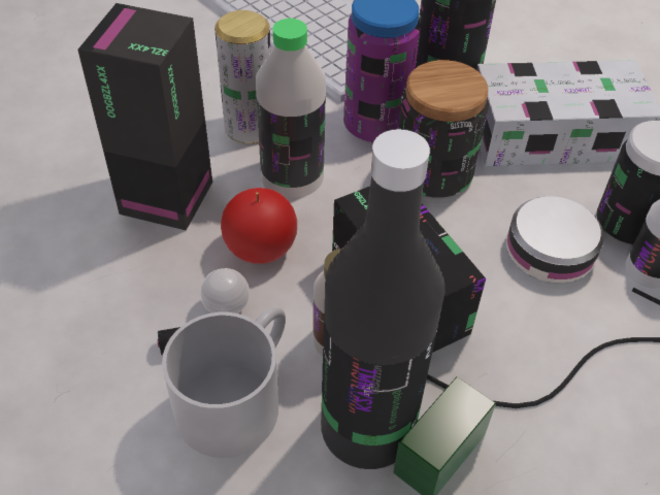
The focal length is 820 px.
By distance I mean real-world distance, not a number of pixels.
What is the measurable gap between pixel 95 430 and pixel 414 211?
0.348 metres

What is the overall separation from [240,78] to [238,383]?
0.304 metres

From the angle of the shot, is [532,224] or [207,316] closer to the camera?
[207,316]

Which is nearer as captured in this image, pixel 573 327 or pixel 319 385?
pixel 319 385

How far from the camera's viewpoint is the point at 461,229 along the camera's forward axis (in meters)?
0.803

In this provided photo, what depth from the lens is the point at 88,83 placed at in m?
0.682

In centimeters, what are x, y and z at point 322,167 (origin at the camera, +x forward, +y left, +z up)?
(82.2, 0.8, 8.0)

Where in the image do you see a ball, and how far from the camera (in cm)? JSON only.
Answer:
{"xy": [225, 291], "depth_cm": 69.8}

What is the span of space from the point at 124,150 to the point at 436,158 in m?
0.289

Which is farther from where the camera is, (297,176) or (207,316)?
(297,176)

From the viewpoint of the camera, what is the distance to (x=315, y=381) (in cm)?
68.8

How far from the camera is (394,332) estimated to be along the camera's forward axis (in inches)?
19.57

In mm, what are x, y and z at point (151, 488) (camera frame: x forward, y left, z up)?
(624, 136, -183)

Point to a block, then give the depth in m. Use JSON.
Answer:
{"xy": [443, 437], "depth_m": 0.599}

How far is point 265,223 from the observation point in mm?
723

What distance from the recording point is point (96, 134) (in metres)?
0.880

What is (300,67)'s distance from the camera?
28.45 inches

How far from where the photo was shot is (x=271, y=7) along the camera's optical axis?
1.011m

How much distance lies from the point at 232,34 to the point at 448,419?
410 mm

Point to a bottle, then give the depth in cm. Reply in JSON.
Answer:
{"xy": [381, 312], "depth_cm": 49.1}

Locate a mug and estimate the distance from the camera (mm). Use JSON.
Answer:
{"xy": [223, 375], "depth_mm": 685}
